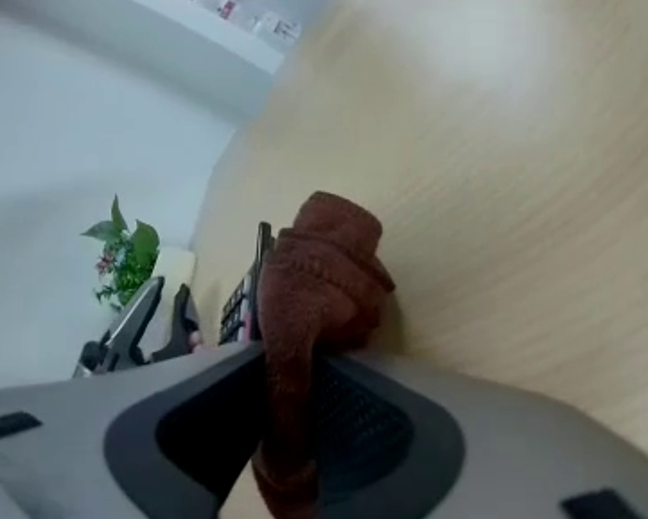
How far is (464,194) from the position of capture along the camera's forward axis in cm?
11.5

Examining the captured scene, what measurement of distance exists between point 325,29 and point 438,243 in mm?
451

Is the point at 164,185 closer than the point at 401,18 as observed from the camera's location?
No

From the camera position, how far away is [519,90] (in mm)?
97

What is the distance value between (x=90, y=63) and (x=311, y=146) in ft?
3.806

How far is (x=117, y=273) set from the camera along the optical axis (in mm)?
403

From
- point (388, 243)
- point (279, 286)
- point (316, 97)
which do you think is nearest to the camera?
point (279, 286)

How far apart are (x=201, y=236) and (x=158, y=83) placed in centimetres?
86.2

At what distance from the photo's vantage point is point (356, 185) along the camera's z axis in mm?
183

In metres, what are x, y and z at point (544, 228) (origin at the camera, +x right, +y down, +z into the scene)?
(0.079, -0.007, 0.084)

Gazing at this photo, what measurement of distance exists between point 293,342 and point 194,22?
4.616 feet

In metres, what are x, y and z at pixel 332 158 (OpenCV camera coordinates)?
(0.009, -0.085, 0.220)

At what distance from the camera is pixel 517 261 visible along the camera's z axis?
0.296 feet

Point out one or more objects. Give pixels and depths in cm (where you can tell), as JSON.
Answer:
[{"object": "brown cloth", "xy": [324, 270], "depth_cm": 9.8}, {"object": "calculator", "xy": [253, 273]}]

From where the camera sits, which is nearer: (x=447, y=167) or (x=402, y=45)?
(x=447, y=167)

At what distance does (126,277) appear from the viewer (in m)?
0.413

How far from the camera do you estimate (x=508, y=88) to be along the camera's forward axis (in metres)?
0.102

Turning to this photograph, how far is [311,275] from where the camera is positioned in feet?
0.318
